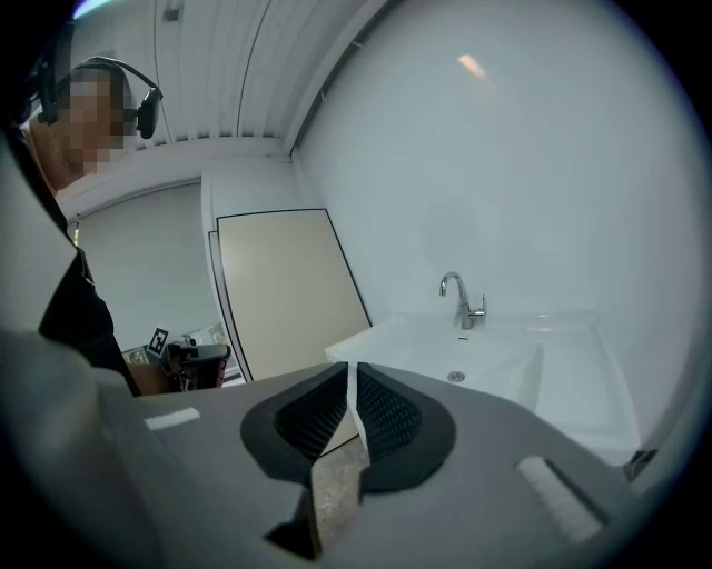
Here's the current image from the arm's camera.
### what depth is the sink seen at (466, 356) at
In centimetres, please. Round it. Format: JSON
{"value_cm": 48}

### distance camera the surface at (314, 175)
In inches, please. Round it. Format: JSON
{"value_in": 60}

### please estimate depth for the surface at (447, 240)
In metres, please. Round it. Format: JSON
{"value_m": 0.70}

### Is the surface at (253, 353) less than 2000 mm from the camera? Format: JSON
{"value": true}

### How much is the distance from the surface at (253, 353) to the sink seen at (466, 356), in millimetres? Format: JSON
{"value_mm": 1096}

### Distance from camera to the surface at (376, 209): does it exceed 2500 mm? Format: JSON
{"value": false}

